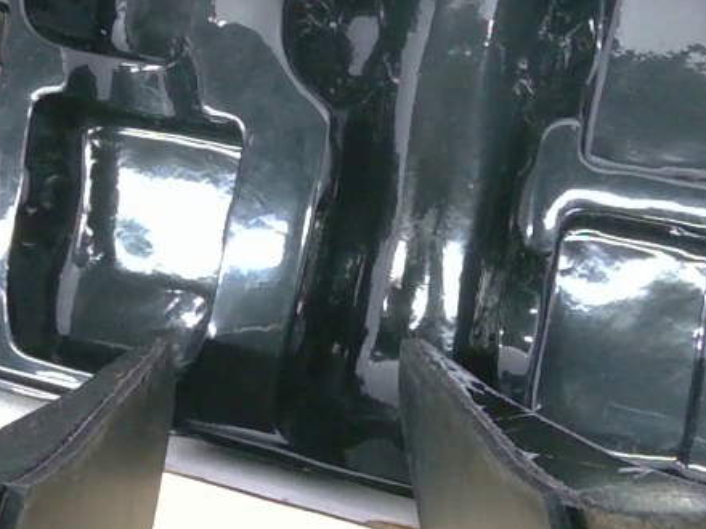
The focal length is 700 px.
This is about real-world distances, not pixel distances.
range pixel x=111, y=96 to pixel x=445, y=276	0.086 meters
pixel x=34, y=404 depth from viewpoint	0.155 meters
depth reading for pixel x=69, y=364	0.156 meters
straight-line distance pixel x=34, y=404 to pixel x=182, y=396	0.036 meters
